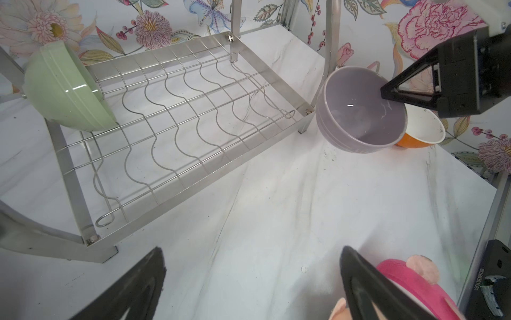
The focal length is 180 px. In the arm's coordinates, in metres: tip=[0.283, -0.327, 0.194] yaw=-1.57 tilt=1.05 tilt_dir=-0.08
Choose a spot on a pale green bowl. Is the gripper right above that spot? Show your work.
Pale green bowl: at (63, 91)
Spot straight below the gripper: (233, 273)
Offset right in the image ≈ -0.216 m
Offset up in the image ≈ 0.169 m
Image right, in the arm's axes = (cos(yaw), sin(yaw)) = (cos(-1.57), sin(-1.57)) = (0.001, -1.000)
Image up, in the arm's axes = (-sin(yaw), cos(yaw)) = (1.000, 0.001)
Move = offset right · image right + offset up · image up = -0.216 · (0.001, -1.000) + 0.169 · (1.000, 0.001) = (0.169, 0.216) m
Target = tip + move = (0.283, -0.327) + (0.169, 0.216) = (0.452, -0.111) m
Length of the move = √(0.169² + 0.216²) = 0.274 m
Lined up (within 0.02 m)? 0.274 ≥ 0.02, so no
